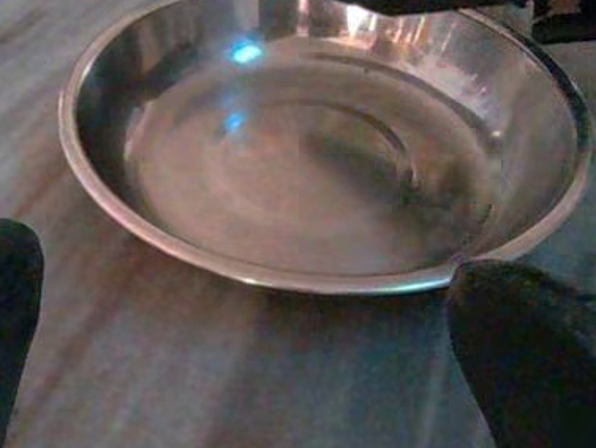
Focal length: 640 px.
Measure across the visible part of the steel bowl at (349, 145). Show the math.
Physical span ≈ 15.5 cm
Edge pixels: (67, 86), (580, 193)
Span in pixels = √((580 − 67)² + (193 − 86)²) = 524 px
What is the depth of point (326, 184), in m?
0.208
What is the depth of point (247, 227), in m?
0.194
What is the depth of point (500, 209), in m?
0.195
